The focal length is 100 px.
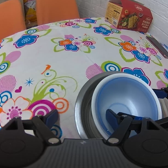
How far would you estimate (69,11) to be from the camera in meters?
0.683

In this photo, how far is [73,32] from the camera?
307 mm

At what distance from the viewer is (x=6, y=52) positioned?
226 millimetres

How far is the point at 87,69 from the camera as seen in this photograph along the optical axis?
8.43 inches

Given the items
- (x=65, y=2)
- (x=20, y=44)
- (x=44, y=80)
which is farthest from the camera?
(x=65, y=2)

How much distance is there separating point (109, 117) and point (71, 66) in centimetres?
13.7

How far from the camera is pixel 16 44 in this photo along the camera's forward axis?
24.8cm

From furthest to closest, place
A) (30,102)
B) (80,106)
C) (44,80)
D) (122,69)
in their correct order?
1. (122,69)
2. (44,80)
3. (30,102)
4. (80,106)

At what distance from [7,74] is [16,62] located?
4.0cm

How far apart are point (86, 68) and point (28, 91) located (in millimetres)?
126

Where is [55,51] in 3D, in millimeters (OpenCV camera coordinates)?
(-71, -82, 240)

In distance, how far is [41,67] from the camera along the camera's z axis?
205 mm

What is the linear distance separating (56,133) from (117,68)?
0.617 feet

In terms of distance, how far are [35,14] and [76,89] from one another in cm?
105.9

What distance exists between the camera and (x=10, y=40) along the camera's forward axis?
262mm

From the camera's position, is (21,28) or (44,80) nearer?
(44,80)

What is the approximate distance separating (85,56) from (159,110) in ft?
0.639

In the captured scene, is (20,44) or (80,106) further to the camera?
(20,44)

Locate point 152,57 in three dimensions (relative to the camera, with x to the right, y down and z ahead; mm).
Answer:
(240, -93, 289)

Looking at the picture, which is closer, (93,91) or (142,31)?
(93,91)

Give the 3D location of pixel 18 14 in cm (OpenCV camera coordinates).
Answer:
(-45.0, -48.3, 46.2)

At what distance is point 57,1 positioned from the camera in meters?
0.590

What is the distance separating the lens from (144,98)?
0.141m
